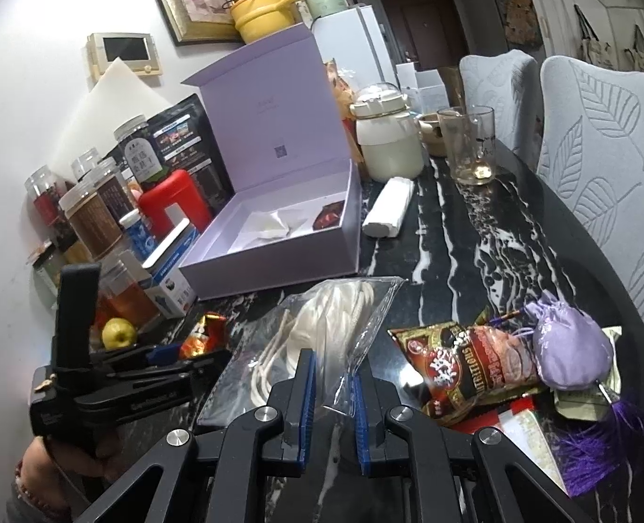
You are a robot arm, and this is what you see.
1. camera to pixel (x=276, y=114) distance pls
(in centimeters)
43
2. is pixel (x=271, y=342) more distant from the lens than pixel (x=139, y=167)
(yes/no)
no
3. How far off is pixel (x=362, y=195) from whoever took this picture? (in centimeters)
45
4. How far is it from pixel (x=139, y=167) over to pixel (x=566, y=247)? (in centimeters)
56
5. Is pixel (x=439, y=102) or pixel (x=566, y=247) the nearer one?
pixel (x=566, y=247)
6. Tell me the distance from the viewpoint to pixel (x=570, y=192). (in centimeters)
30
